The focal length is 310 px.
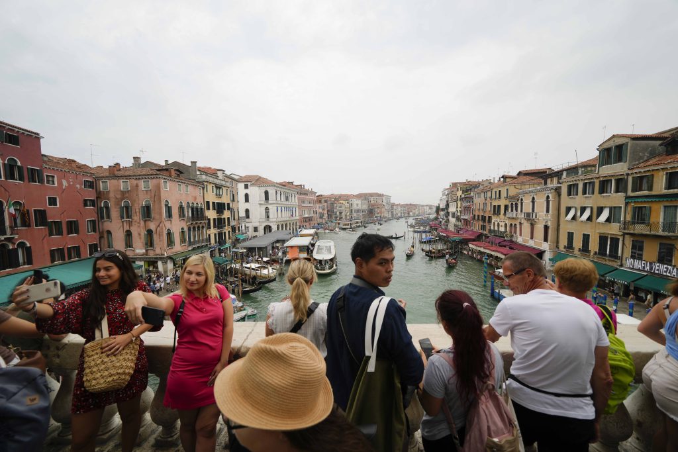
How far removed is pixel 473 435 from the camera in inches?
50.0

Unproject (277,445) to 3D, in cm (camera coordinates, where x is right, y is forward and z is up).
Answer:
(-17, 88, -62)

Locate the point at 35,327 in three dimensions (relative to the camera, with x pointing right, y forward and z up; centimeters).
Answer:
(-145, 148, -48)

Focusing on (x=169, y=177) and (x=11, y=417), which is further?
(x=169, y=177)

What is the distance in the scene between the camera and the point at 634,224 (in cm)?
1529

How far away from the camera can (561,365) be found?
4.53ft

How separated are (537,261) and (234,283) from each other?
67.8 feet

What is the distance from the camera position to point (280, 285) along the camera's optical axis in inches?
873

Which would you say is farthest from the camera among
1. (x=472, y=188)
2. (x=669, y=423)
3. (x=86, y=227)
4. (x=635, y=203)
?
(x=472, y=188)

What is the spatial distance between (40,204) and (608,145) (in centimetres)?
3014

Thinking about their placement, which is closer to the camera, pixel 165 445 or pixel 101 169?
pixel 165 445

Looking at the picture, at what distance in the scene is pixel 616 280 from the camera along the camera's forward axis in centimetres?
1609

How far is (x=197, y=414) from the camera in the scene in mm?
1710

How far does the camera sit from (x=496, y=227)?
33406 millimetres

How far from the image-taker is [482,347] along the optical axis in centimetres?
128

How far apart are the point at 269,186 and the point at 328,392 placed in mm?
45737

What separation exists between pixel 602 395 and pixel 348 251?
1426 inches

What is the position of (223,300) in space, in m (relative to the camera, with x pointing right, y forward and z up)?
(-0.69, 1.87, -0.45)

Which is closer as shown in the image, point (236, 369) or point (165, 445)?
point (236, 369)

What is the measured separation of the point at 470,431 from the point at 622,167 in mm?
20959

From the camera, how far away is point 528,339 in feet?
4.70

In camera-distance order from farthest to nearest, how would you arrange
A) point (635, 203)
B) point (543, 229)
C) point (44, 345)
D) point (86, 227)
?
1. point (543, 229)
2. point (86, 227)
3. point (635, 203)
4. point (44, 345)

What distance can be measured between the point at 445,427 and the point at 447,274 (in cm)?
2623
